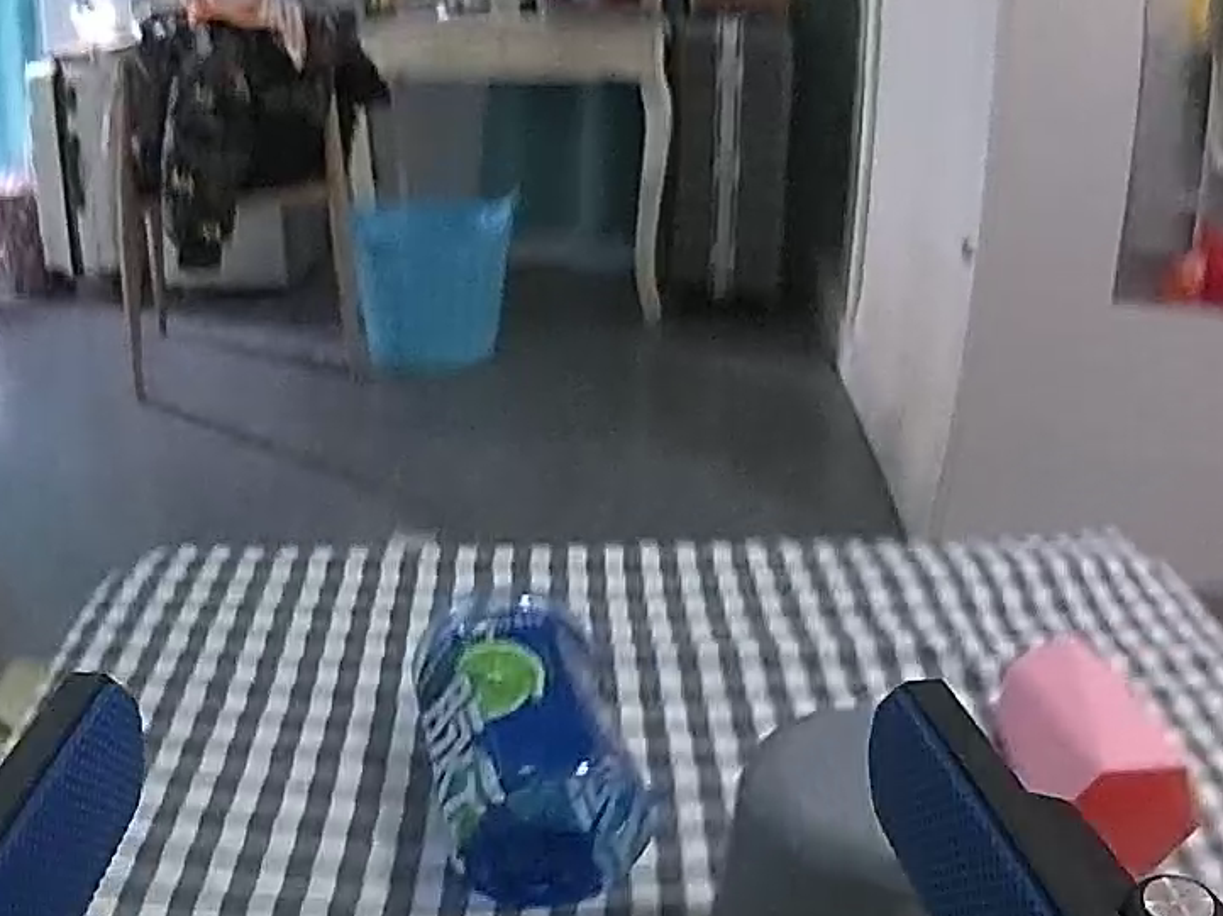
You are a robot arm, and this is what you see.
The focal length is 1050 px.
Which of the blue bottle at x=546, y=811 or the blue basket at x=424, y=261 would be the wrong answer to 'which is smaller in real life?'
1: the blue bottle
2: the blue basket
2
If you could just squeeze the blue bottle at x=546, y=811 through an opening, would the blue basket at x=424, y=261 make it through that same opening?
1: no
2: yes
1
